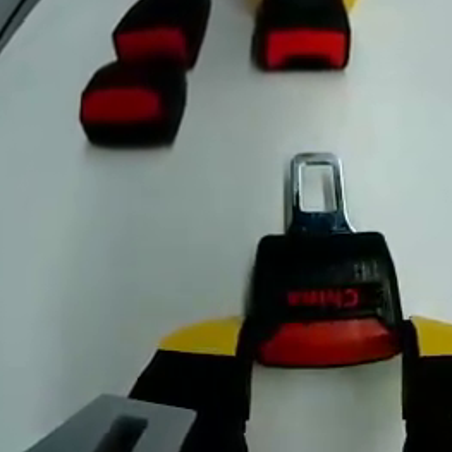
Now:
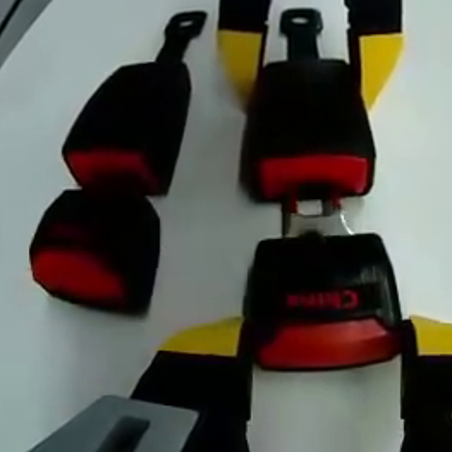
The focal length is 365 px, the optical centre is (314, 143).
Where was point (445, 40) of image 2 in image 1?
out of view
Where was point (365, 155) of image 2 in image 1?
[343, 32]
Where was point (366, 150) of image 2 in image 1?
[344, 29]
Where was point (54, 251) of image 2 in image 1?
[103, 90]
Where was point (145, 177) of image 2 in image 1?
[178, 49]
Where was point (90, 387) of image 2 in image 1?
[114, 212]
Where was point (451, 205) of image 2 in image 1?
[415, 77]
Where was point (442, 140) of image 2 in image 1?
[408, 39]
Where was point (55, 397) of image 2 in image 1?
[78, 229]
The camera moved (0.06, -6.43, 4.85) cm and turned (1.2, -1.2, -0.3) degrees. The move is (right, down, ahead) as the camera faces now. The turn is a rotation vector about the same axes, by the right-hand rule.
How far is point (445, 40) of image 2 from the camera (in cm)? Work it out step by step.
In image 1: out of view, so can't triangulate
Estimated depth ≈ 24.5 cm
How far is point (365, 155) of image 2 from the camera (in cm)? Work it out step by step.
In image 1: (343, 32)
Lens distortion: too large to triangulate
Estimated depth ≈ 14.4 cm
